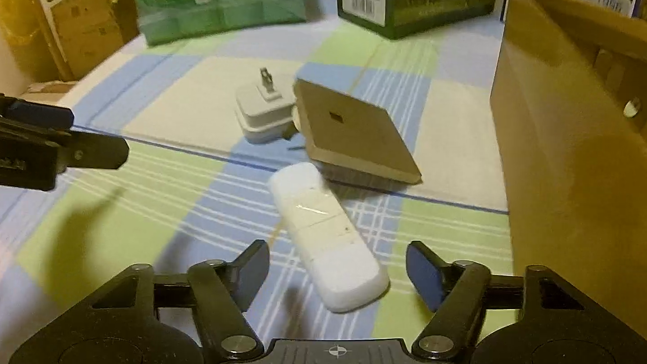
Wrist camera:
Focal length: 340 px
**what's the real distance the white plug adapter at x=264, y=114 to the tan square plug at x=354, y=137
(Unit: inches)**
3.3 inches.

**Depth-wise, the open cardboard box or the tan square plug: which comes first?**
The open cardboard box.

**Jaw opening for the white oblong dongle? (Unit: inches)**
1.5 inches.

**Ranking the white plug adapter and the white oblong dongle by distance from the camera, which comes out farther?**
The white plug adapter.

